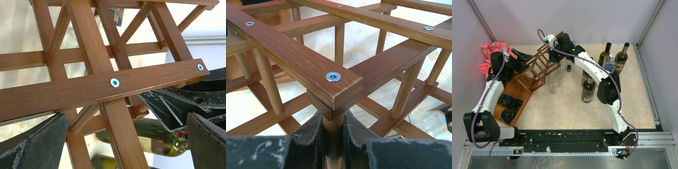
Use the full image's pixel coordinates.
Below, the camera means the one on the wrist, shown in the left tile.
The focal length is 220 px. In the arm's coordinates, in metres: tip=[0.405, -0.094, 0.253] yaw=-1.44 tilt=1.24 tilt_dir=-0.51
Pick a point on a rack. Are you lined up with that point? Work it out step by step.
Rack: pixel (58, 92)
Spot straight below the gripper: (106, 116)
Gap right in the image ~ -0.027 m
Gap up in the image ~ 0.018 m
Image right, in the arm's axes = (cos(yaw), sin(yaw)) = (cos(-1.44), sin(-1.44)) = (0.130, -0.991)
Image up, in the arm's axes = (-sin(yaw), cos(yaw)) = (0.991, 0.130)
Move = gap right * image right + gap up * image up = -0.027 * (0.130, -0.991) + 0.018 * (0.991, 0.130) = (0.014, 0.029) m
Goal = tip + move = (0.405, -0.094) + (0.014, 0.029) = (0.419, -0.065) m
Length of the move = sqrt(0.014**2 + 0.029**2) = 0.032 m
Lined up (within 0.02 m)? 0.032 >= 0.02, so no
